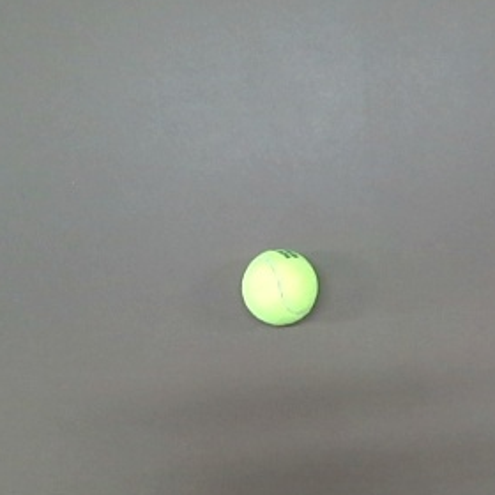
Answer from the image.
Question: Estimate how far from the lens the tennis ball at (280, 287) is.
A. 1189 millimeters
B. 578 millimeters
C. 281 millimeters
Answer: B.

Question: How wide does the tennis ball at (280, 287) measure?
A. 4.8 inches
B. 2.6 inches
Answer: B.

